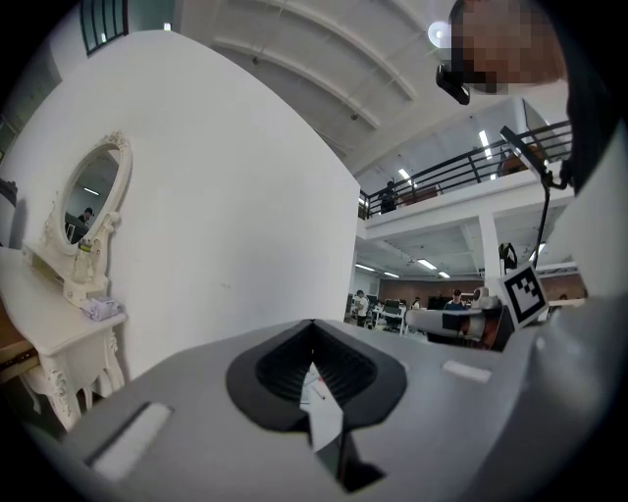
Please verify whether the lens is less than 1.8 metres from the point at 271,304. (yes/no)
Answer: Yes.
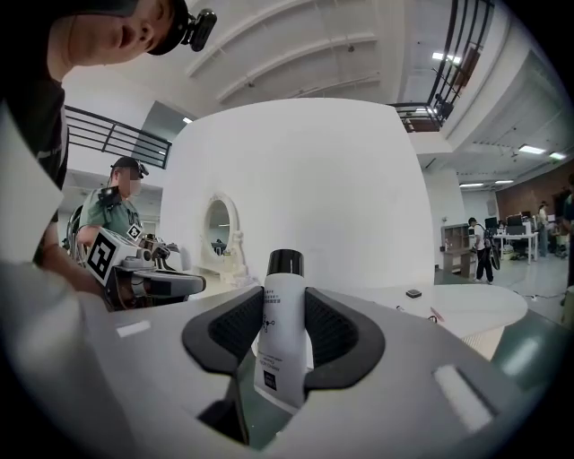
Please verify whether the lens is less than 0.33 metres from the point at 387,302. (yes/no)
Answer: No.
